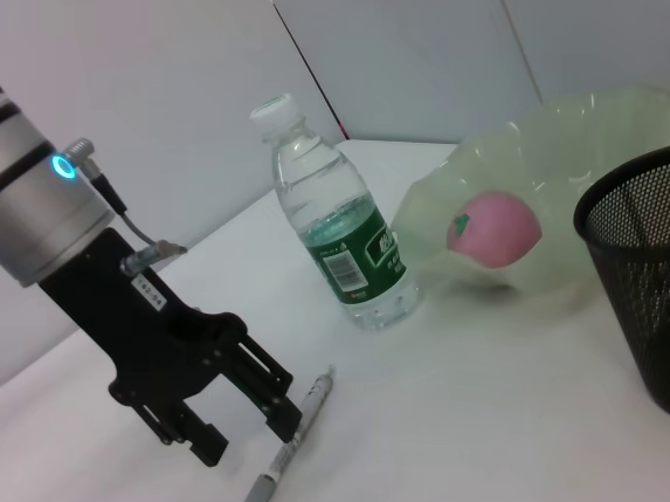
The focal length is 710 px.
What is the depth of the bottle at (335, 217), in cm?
50.2
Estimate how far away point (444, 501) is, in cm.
35.9
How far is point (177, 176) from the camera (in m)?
0.865
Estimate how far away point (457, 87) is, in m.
0.693
